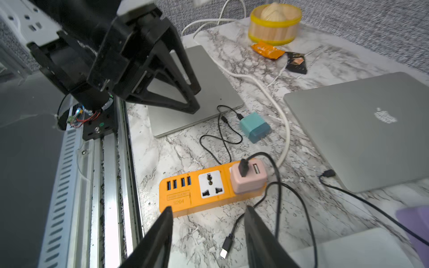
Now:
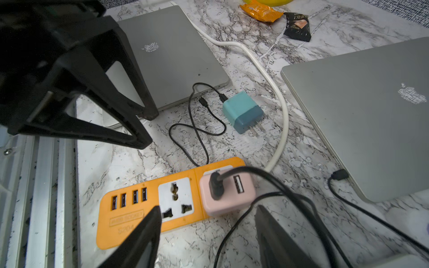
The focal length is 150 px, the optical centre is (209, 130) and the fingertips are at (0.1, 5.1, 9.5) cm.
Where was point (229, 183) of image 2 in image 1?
[250, 168]
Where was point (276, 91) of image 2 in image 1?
[280, 112]
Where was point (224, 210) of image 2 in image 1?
[248, 184]
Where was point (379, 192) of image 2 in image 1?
[358, 186]
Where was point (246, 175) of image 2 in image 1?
[260, 163]
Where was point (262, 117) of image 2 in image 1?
[269, 131]
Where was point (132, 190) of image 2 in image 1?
[180, 178]
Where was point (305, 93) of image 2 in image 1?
[302, 113]
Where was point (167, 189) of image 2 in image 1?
[204, 177]
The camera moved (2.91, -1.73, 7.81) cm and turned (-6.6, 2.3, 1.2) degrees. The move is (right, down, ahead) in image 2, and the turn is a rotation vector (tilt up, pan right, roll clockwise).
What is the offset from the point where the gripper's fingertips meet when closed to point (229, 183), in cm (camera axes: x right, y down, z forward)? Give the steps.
Same point in image 1: (250, 168)
Lens distortion: small
Corrected for the turn = (250, 168) rotated by (6.6, -2.3, -1.2) degrees = (243, 149)
Disparity in y = 149 − 183 = -34 px
Pixels from centre = 149 − 130 = 19 px
Depth = (focal length × move down − pixels from centre × move ahead) / disparity = (150 × (-1.73) − 19 × 7.81) / (-34) = (-259.5 − 148.39) / (-34) = -407.89 / (-34) = 12.0 cm
Right of the camera ≈ 1.6 cm
Down from the camera ≈ 4.0 cm
From the fingertips = (right, down, depth) − fingertips = (1.6, 4.0, 12.0) − (0.1, 5.1, 9.5) = (1.5, -1.1, 2.5) cm
Is that point where the fingertips would close? no
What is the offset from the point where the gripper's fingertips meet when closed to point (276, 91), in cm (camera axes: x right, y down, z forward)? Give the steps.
Same point in image 1: (280, 112)
Lens distortion: small
Corrected for the turn = (280, 112) rotated by (6.6, -2.3, -1.2) degrees = (274, 93)
Disparity in x = 274 − 276 = -2 px, too small to triangulate
Depth by eye ≈ 25.0 cm
Right of the camera ≈ 11.1 cm
Down from the camera ≈ -6.0 cm
From the fingertips = (right, down, depth) − fingertips = (11.1, -6.0, 25.0) − (0.1, 5.1, 9.5) = (11.0, -11.1, 15.5) cm
Is that point where the fingertips would close? no
